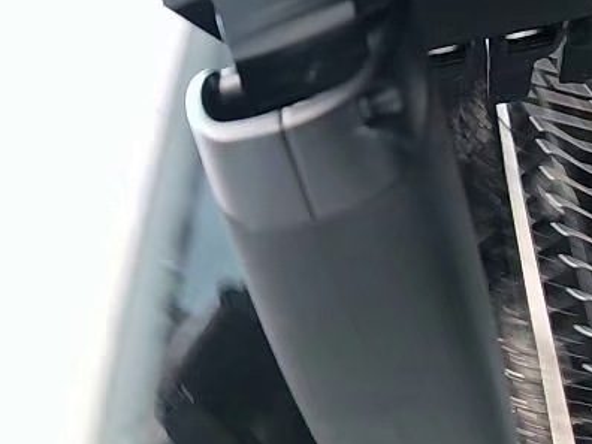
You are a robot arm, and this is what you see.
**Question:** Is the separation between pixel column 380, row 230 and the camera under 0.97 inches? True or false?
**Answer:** false

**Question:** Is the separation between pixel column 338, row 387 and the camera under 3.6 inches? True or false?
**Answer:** true

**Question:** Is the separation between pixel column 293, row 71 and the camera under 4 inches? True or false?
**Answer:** true

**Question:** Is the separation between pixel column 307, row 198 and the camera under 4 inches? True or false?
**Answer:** true

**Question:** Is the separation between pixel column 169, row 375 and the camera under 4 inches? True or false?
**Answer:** false

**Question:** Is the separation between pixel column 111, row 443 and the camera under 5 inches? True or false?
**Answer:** false

